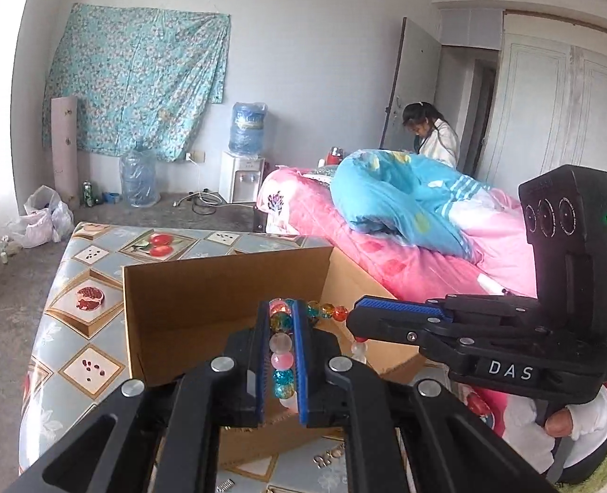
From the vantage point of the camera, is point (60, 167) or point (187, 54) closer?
point (60, 167)

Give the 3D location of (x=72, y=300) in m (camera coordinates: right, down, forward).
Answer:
(-0.364, 0.090, 0.342)

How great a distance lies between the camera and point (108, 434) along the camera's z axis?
48 mm

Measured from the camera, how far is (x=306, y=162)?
2430mm

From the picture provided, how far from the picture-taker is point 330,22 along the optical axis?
1.874 meters

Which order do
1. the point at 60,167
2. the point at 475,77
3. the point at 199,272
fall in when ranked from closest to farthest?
the point at 199,272, the point at 60,167, the point at 475,77

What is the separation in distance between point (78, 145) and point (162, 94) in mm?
728

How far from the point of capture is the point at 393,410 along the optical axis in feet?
0.226

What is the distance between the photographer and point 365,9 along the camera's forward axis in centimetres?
189.6

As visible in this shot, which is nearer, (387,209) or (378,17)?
(387,209)

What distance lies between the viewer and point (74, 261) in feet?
1.402

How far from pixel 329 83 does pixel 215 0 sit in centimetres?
117.4

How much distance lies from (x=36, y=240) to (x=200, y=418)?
1.717 meters

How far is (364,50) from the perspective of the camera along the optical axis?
2.101 meters

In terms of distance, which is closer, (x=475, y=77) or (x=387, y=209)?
(x=387, y=209)

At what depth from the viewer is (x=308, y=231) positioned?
802 millimetres

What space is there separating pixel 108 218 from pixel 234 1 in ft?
5.972

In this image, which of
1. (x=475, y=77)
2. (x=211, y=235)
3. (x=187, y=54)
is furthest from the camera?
(x=475, y=77)

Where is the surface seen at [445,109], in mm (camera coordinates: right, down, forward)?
(1680, -1571, 2791)

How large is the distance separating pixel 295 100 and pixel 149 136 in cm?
117.9

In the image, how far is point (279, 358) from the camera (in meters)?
0.102

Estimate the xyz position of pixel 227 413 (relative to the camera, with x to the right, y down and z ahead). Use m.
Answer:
(-0.019, 0.044, 0.065)

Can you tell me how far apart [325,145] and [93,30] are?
2132 mm
